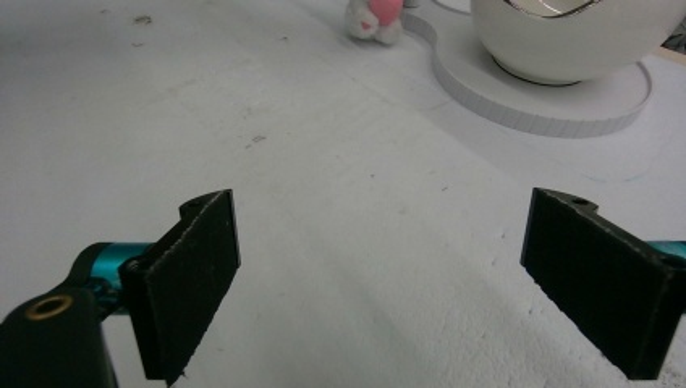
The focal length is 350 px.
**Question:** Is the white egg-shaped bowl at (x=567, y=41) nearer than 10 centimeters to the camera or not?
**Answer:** No.

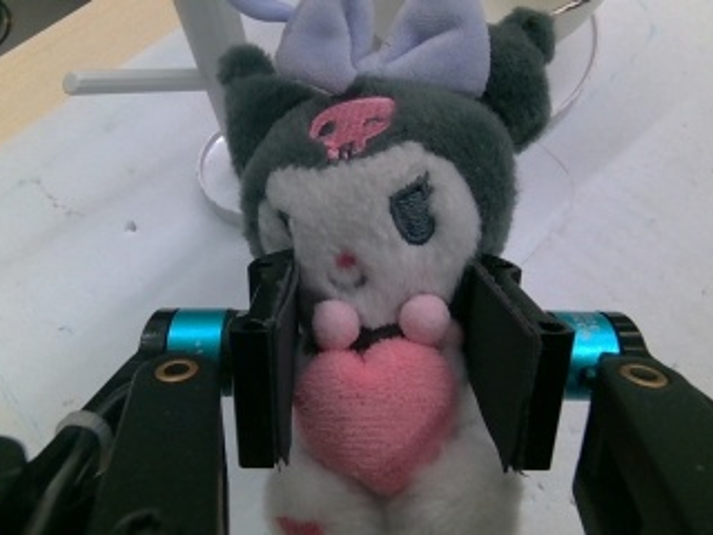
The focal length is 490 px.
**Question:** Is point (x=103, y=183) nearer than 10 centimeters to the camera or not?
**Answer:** No.

